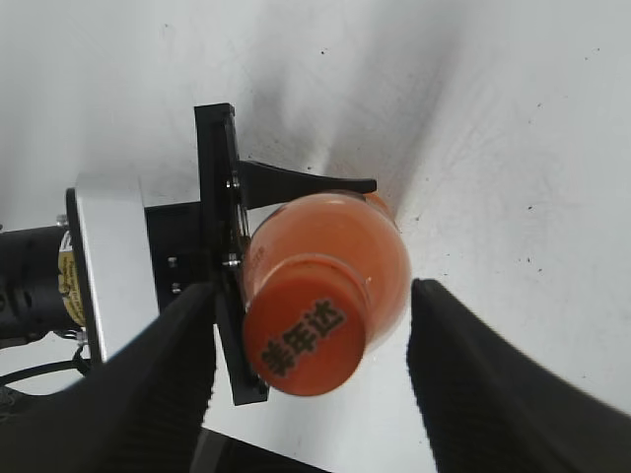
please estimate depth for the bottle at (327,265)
Somewhere near 12.3 centimeters.
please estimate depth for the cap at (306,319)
Somewhere near 11.1 centimeters.
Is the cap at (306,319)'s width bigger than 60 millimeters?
No.
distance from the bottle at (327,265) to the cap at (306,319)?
Close to 1.7 centimeters.
